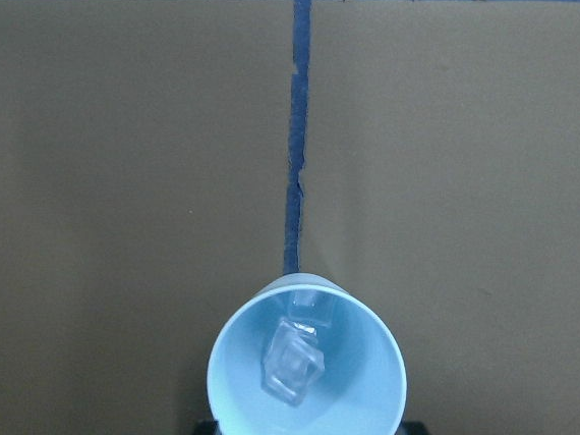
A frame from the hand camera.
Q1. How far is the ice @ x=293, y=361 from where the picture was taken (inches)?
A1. roughly 10.0 in

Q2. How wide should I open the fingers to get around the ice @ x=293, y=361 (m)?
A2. roughly 0.031 m

